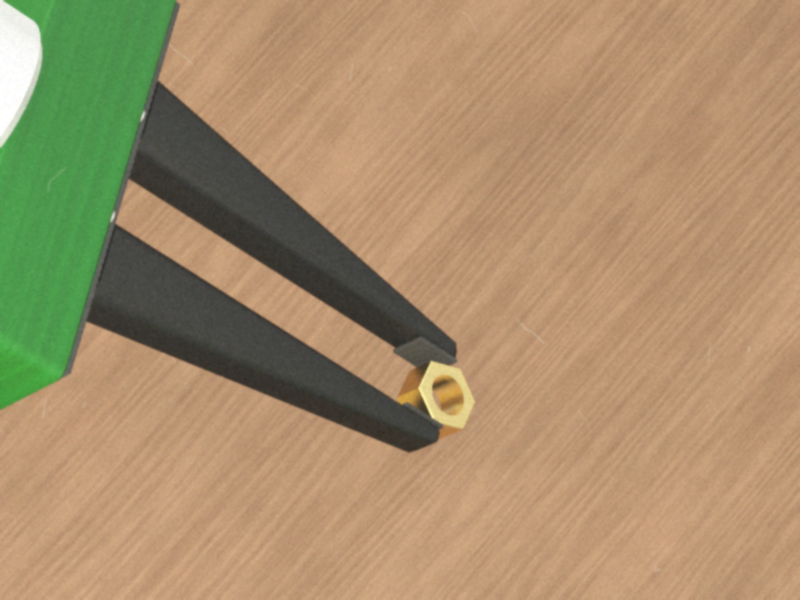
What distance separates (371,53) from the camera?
1.045 meters

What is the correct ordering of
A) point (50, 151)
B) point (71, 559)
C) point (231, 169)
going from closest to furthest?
point (50, 151) → point (231, 169) → point (71, 559)

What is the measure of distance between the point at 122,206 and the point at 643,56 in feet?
0.667

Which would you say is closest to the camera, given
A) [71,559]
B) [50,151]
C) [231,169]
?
[50,151]

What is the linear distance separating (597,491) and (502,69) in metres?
0.166

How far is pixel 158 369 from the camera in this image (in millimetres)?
1008

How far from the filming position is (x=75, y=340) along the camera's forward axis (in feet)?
2.374

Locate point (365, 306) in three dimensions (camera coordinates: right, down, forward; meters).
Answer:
(-0.010, 0.002, 0.805)

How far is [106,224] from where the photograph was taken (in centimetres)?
73.1

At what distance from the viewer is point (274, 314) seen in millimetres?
1014

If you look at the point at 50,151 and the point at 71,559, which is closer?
the point at 50,151

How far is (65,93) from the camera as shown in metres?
0.736

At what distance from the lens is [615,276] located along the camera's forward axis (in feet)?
3.334

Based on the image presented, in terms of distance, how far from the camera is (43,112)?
729mm

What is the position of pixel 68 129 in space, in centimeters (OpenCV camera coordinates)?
(-8.8, -4.5, 73.3)

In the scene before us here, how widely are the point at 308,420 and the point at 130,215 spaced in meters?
0.103

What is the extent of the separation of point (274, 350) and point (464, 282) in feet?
0.833

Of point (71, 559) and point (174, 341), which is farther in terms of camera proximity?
point (71, 559)

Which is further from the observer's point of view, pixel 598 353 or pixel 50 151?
pixel 598 353

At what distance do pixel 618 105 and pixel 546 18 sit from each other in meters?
0.044

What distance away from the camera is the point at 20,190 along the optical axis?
0.716 m

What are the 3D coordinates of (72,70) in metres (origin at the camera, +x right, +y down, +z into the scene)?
(-0.087, -0.061, 0.740)

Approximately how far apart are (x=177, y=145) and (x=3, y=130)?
68 mm
